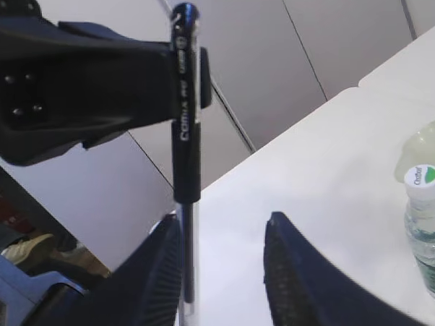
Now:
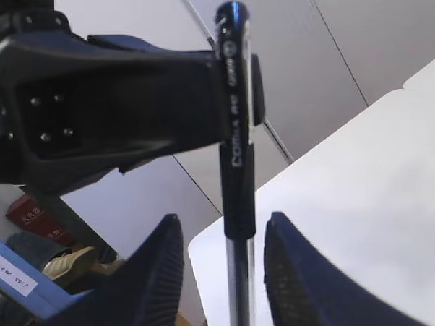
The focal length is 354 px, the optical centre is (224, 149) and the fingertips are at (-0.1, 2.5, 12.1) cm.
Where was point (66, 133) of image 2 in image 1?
[35, 109]
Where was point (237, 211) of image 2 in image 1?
[185, 180]
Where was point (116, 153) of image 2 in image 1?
[82, 127]
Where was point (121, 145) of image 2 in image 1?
[86, 120]
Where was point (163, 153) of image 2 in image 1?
[124, 128]
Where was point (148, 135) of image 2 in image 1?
[110, 112]
